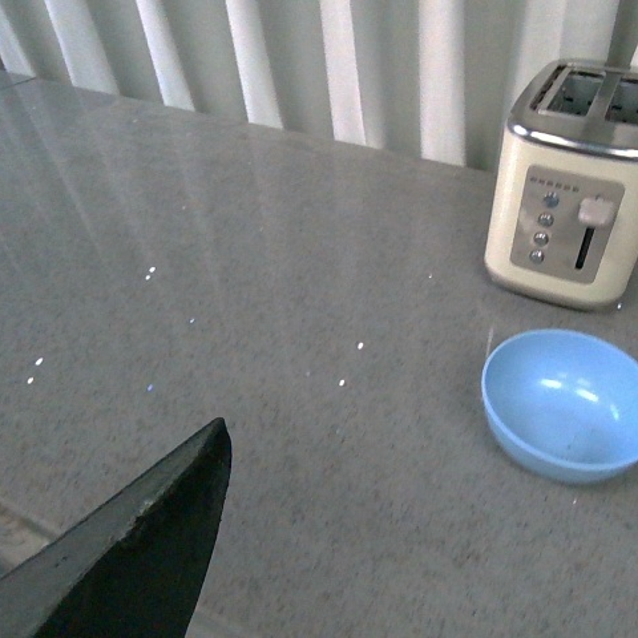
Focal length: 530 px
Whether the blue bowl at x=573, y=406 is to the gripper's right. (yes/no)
yes
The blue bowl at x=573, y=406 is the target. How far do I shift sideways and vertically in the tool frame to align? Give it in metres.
right by 0.141 meters, down by 0.212 meters
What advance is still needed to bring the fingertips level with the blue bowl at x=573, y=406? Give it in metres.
0.276 meters
